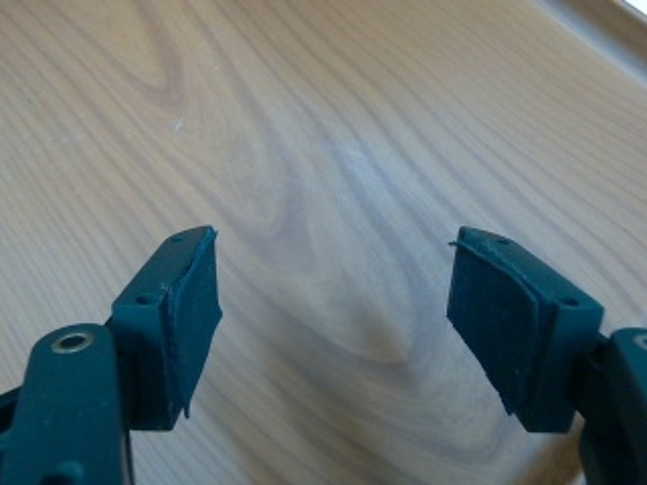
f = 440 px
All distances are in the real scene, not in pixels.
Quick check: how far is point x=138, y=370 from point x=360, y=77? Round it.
13 cm
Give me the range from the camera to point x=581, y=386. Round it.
7 cm
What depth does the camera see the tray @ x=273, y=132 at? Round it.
15 cm
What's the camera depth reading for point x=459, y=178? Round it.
15 cm
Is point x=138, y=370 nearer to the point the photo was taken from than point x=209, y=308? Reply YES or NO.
YES
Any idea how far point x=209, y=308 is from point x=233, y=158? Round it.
7 cm
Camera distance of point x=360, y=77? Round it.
16 cm
